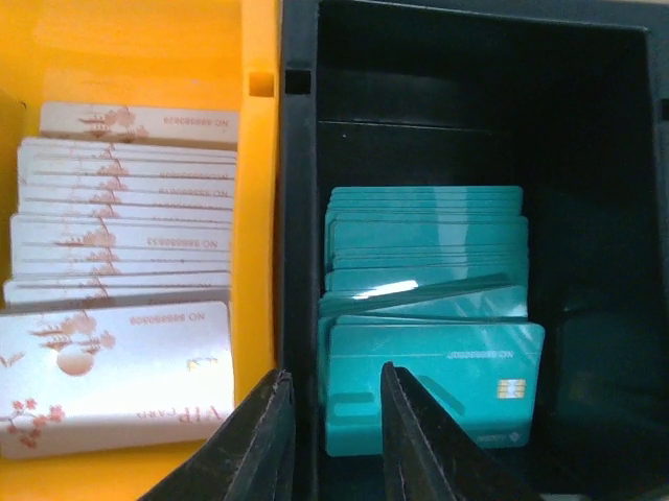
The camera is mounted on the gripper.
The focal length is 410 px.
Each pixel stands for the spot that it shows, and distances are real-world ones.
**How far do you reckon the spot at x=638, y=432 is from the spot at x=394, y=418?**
About 4.1 in.

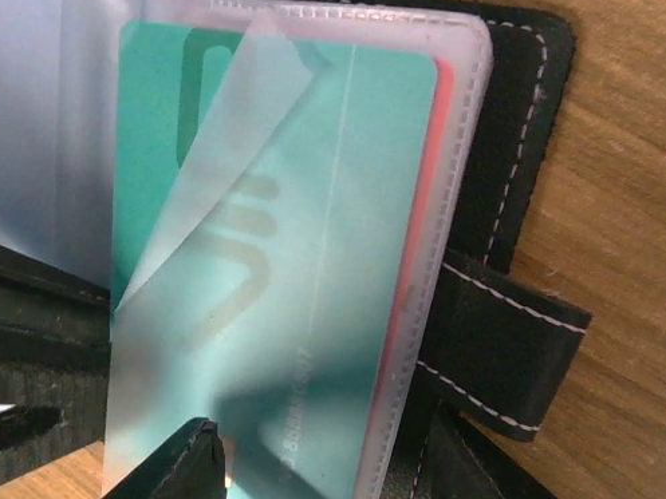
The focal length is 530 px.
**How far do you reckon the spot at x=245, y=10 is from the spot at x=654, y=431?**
About 3.7 in.

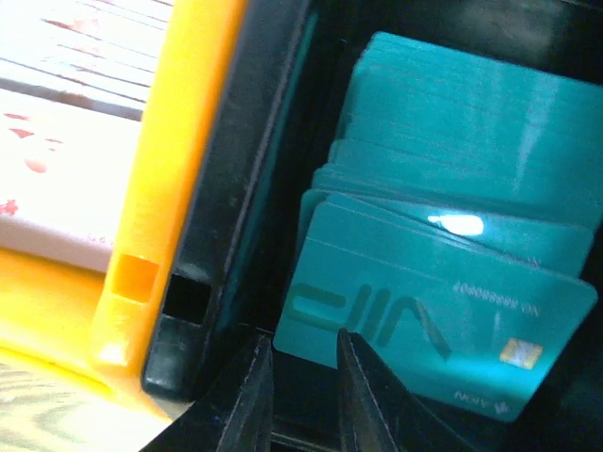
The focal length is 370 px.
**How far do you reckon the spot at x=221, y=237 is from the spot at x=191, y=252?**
About 0.3 in.

